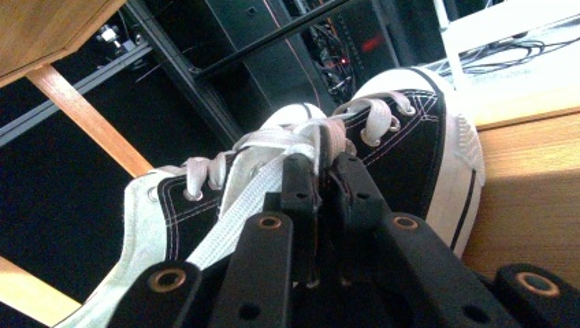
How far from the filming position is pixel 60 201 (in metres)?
0.964

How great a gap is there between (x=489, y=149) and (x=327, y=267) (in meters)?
0.138

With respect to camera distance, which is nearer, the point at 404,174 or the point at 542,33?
the point at 404,174

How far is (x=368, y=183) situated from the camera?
86 mm

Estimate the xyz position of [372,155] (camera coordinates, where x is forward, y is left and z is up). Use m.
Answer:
(0.144, -0.041, 0.005)

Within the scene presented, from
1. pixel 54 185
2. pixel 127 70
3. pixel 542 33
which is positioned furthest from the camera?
pixel 542 33

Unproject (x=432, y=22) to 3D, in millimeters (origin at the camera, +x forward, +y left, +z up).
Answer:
(1669, -816, 807)

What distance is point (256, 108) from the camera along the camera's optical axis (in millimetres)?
1582

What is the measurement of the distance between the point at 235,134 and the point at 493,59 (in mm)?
1496

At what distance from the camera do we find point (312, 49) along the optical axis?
169.9 cm

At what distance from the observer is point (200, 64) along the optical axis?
4.603 feet

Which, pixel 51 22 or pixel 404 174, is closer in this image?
pixel 404 174

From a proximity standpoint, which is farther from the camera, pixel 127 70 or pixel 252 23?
pixel 252 23

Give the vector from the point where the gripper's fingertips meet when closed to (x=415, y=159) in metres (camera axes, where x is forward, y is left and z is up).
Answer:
(0.024, -0.049, 0.011)

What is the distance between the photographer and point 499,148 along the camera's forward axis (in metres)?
0.165

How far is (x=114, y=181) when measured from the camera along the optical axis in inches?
43.16

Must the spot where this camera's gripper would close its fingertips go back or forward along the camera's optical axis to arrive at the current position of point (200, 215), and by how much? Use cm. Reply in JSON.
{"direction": "forward", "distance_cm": 3.2}

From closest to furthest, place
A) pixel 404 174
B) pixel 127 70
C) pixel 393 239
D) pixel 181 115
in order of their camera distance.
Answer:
1. pixel 393 239
2. pixel 404 174
3. pixel 127 70
4. pixel 181 115

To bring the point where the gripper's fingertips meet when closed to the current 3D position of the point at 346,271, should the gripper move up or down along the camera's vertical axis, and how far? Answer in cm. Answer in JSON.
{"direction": "down", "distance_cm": 2.1}

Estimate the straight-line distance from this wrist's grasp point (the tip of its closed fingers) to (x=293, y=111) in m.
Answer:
0.140

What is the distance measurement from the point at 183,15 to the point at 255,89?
46.1 centimetres

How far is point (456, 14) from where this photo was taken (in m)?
1.492

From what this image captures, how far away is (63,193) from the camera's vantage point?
972mm

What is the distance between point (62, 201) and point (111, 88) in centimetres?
44.6

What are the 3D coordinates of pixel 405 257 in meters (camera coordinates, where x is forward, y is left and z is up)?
(0.061, -0.024, -0.019)

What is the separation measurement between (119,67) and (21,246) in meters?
0.694
